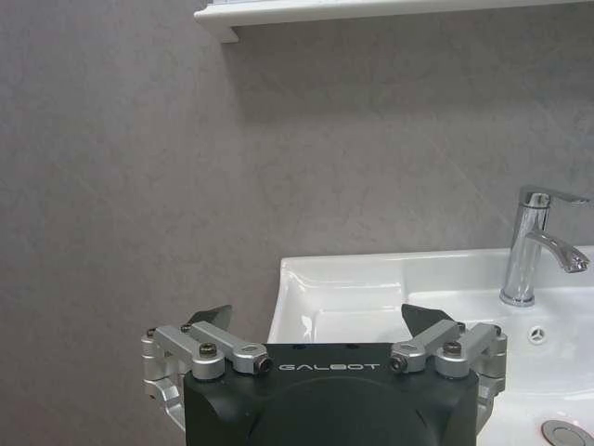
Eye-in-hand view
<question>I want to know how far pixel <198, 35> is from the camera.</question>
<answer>23 inches</answer>
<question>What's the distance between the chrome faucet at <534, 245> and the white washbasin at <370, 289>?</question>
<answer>10 inches</answer>
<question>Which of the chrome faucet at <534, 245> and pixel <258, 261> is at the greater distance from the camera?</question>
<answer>pixel <258, 261></answer>
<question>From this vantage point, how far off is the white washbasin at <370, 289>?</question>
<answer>25 inches</answer>
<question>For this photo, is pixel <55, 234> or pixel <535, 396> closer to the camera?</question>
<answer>pixel <535, 396></answer>
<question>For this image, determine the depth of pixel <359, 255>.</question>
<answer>26 inches</answer>
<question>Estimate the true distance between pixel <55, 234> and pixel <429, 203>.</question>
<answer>27 inches</answer>
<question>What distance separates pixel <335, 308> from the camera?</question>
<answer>24 inches</answer>
